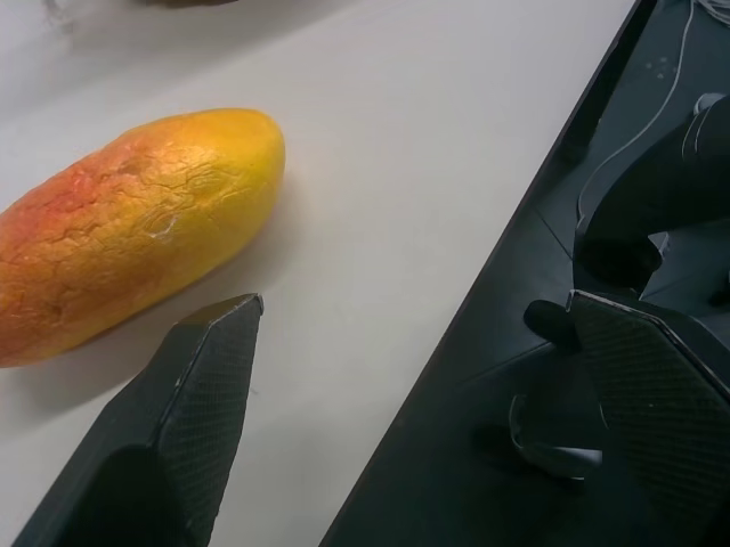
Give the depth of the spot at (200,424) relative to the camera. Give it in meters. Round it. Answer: 0.07 m
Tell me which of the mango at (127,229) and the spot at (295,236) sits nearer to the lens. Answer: the mango at (127,229)
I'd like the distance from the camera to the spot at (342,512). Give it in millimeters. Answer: 121 mm
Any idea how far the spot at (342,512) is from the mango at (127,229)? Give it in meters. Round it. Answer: 0.10 m
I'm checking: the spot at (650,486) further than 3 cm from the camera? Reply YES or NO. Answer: YES
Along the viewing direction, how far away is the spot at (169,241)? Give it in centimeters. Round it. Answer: 12 cm
